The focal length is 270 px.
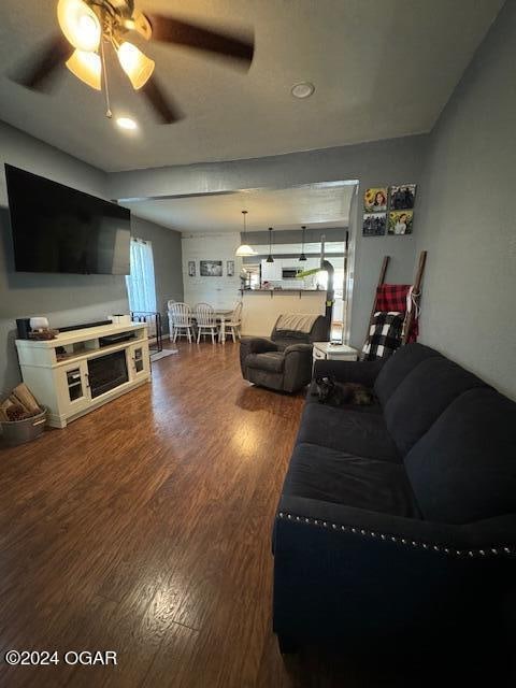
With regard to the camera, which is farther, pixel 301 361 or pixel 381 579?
pixel 301 361

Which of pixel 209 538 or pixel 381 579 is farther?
pixel 209 538

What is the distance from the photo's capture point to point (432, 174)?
2.15 metres

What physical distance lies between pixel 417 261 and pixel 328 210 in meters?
2.84

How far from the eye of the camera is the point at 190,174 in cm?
300

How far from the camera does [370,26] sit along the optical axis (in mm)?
1373

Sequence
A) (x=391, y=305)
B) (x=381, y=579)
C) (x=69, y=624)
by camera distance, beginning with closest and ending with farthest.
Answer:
(x=381, y=579), (x=69, y=624), (x=391, y=305)

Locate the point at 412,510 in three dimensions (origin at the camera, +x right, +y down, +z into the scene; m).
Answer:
(0.58, 0.62, 1.02)

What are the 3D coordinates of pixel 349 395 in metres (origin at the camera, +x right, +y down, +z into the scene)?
(0.65, 0.36, 1.92)

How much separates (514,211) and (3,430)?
338cm

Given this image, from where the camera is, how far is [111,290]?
3395 mm

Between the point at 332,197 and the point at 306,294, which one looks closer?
the point at 332,197

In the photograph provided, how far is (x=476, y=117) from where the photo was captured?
148cm

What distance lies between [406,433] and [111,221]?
11.2 ft

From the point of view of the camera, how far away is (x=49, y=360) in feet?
7.38

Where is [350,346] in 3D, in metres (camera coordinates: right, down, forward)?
(1.00, 0.03, 2.94)

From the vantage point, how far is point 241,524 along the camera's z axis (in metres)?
1.39

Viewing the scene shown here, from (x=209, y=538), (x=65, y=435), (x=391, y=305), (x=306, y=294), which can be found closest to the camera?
(x=209, y=538)

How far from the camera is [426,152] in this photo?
93.0 inches

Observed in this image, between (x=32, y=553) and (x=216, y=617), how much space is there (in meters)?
0.91

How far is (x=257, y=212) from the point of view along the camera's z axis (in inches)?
193

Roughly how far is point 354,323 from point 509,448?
2.15 meters

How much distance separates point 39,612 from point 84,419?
1691 millimetres
